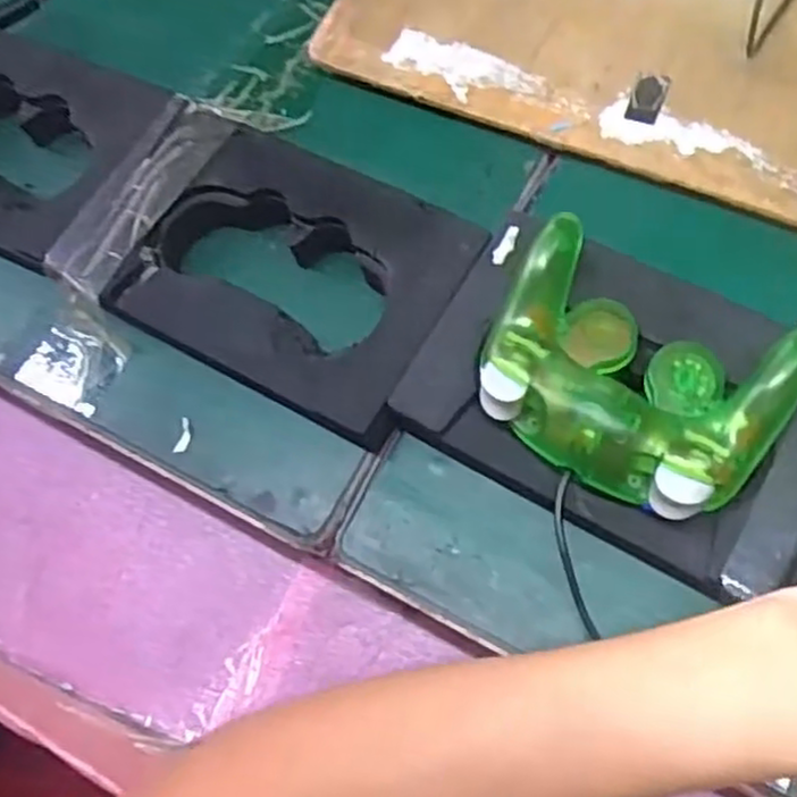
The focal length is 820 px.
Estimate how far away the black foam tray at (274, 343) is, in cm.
44.2
